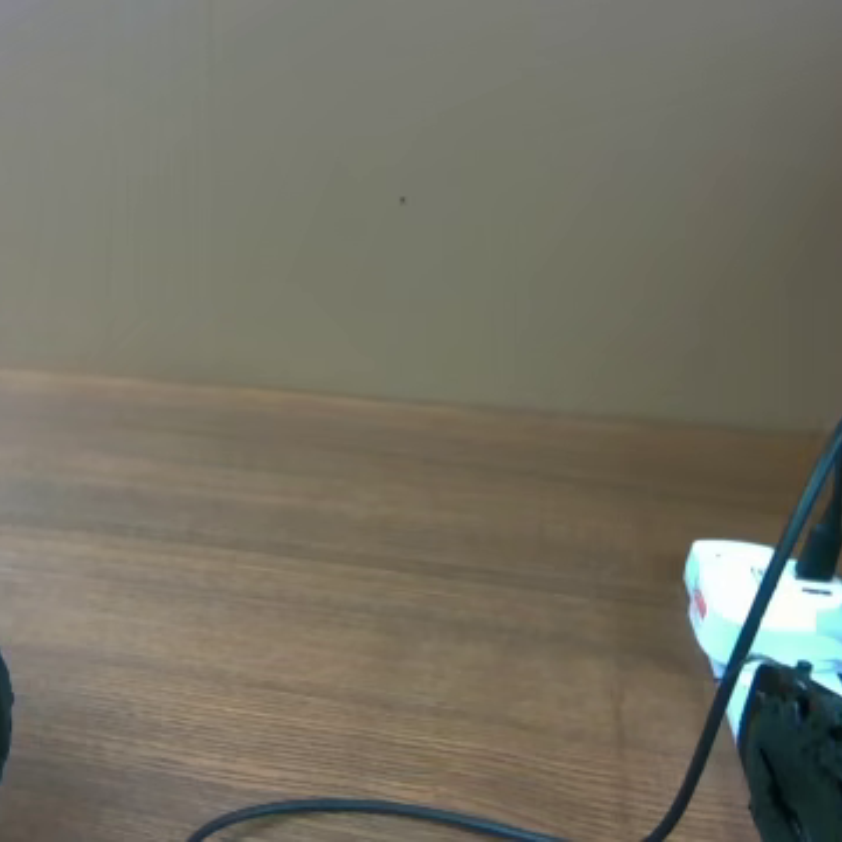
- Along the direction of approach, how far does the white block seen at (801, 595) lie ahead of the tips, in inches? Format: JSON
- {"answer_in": 7.7}
